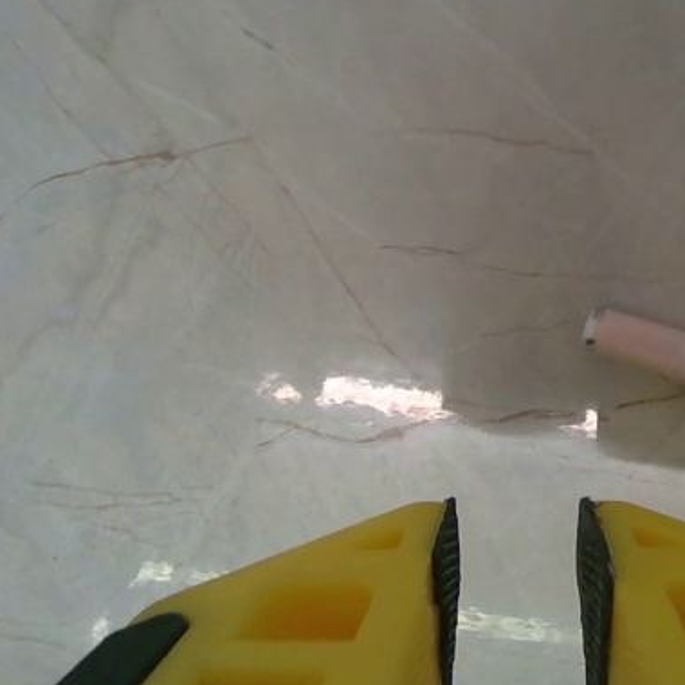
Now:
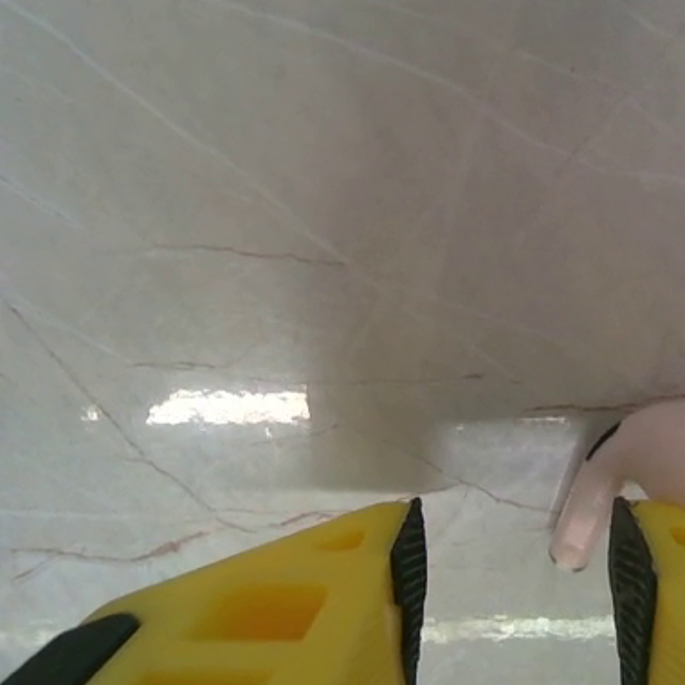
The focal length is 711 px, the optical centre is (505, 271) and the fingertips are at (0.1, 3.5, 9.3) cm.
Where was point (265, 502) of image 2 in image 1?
[488, 396]
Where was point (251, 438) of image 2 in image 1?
[481, 329]
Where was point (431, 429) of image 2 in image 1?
[652, 333]
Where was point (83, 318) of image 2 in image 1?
[342, 198]
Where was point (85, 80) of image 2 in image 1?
out of view
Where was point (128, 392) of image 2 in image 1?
[373, 273]
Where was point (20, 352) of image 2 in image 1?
[285, 229]
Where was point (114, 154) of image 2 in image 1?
[387, 38]
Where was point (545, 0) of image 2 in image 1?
out of view
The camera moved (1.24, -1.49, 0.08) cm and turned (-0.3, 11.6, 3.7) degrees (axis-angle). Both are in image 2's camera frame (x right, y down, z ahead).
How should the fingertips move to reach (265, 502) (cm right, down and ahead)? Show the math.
In image 1: (488, 396)
Lens distortion: small
With the camera's turn undone = (488, 396) rotated by (0.3, -11.6, -3.7) degrees = (350, 401)
Parallax in y = 401 - 502 = -101 px
Pixels from centre = 401 - 271 = 130 px
Depth = (focal length · move down - pixels from centre · move ahead) / parallax = (711 · (-1.49) - 130 · 0.08) / (-101) = (-1059.39 - 10.4) / (-101) = -1069.79 / (-101) = 10.6 cm
Right of the camera = (x - centre x) · depth / focal length = (265 - 505) · 10.6 / 711 = -3.6 cm
Down from the camera = (y - centre y) · depth / focal length = (502 - 271) · 10.6 / 711 = 3.4 cm
From the fingertips = (right, down, depth) - fingertips = (-3.6, 3.4, 10.6) - (0.1, 3.5, 9.3) = (-3.7, -0.1, 1.3) cm
Between the fingers? maybe
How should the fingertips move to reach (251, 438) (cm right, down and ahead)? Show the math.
In image 1: (481, 329)
Lens distortion: small
With the camera's turn undone = (481, 329) rotated by (0.3, -11.6, -3.7) degrees = (338, 333)
Parallax in y = 333 - 438 = -105 px
Pixels from centre = 333 - 271 = 62 px
Depth = (focal length · move down - pixels from centre · move ahead) / parallax = (711 · (-1.49) - 62 · 0.08) / (-105) = (-1059.39 - 4.96) / (-105) = -1064.35 / (-105) = 10.1 cm
Right of the camera = (x - centre x) · depth / focal length = (251 - 505) · 10.1 / 711 = -3.6 cm
Down from the camera = (y - centre y) · depth / focal length = (438 - 271) · 10.1 / 711 = 2.4 cm
From the fingertips = (right, down, depth) - fingertips = (-3.6, 2.4, 10.1) - (0.1, 3.5, 9.3) = (-3.7, -1.1, 0.8) cm
Between the fingers? maybe
